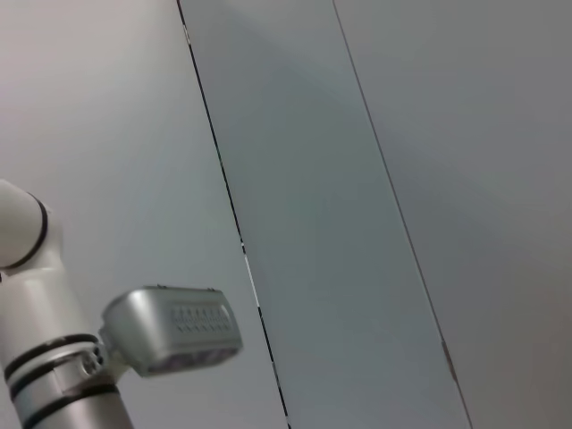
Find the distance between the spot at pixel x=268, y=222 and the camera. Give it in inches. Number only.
37.9
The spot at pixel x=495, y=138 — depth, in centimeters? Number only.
58.0
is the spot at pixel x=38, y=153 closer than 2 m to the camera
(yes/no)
yes
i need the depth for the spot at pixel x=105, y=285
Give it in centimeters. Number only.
89.4
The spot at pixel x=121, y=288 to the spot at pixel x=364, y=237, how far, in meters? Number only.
0.421
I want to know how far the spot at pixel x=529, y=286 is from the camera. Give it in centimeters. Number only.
56.5
